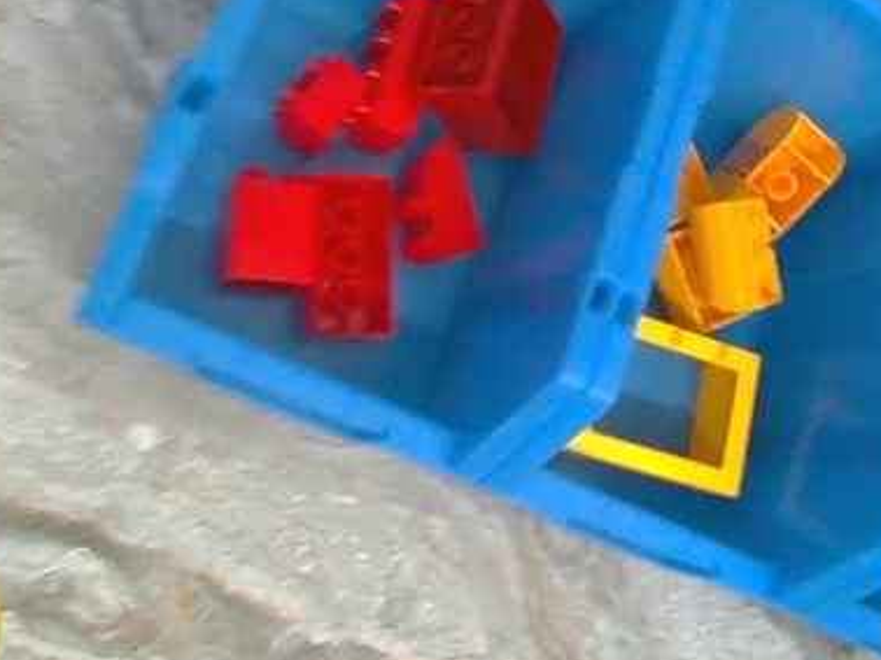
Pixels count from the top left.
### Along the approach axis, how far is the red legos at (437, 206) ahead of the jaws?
0.272 m

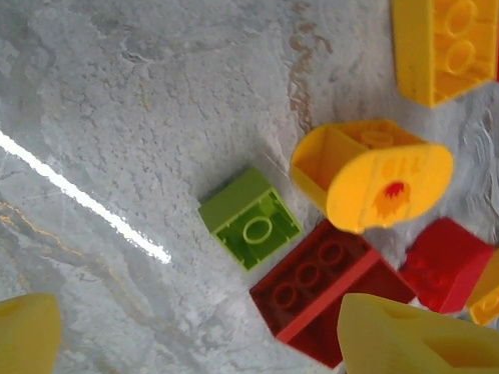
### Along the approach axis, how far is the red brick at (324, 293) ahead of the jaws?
0.072 m

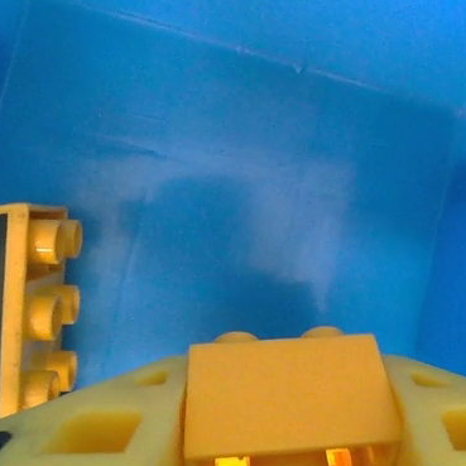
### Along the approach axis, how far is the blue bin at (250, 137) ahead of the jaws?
0.062 m

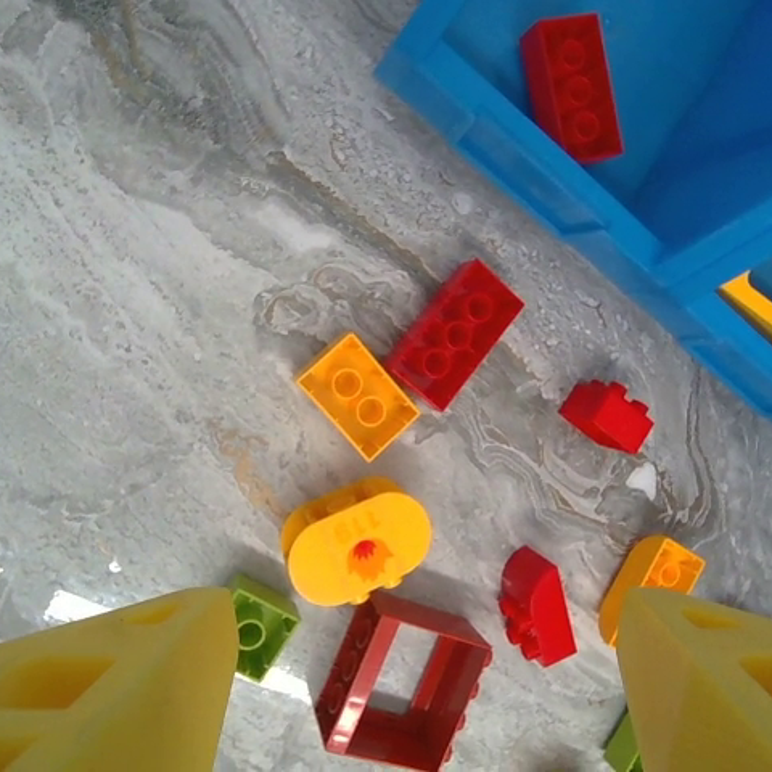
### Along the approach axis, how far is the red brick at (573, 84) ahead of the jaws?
0.251 m

